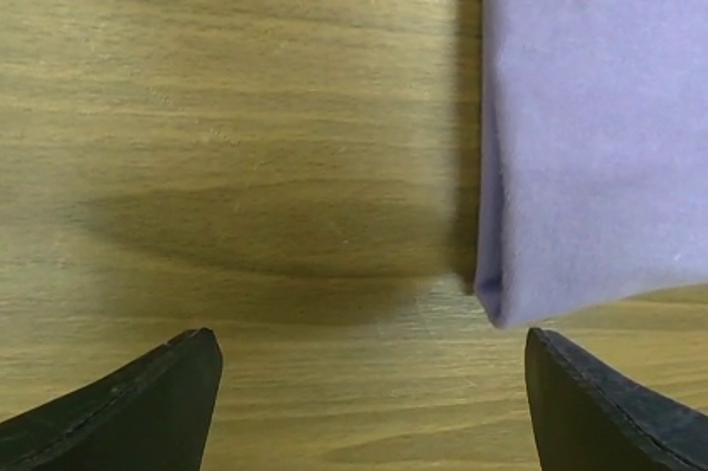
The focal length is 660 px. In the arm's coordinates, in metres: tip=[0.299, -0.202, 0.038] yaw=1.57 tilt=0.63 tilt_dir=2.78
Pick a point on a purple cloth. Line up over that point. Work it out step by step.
Purple cloth: pixel (707, 26)
Where the gripper would land: (351, 307)
Error right in the picture ≈ 0.088 m
Error up in the picture ≈ 0.069 m
Picture right, in the arm's axes = (cos(yaw), sin(yaw)) = (cos(1.57), sin(1.57)) = (0.001, 1.000)
Picture up, in the arm's axes = (-sin(yaw), cos(yaw)) = (-1.000, 0.001)
Move = error right · picture right + error up · picture up = 0.088 · (0.001, 1.000) + 0.069 · (-1.000, 0.001) = (-0.069, 0.088) m
Target = tip + move = (0.299, -0.202) + (-0.069, 0.088) = (0.230, -0.114) m
Distance to move = √((-0.069)² + 0.088²) = 0.112 m
Lined up to begin with (within 0.02 m)? 0.112 ≥ 0.02, so no
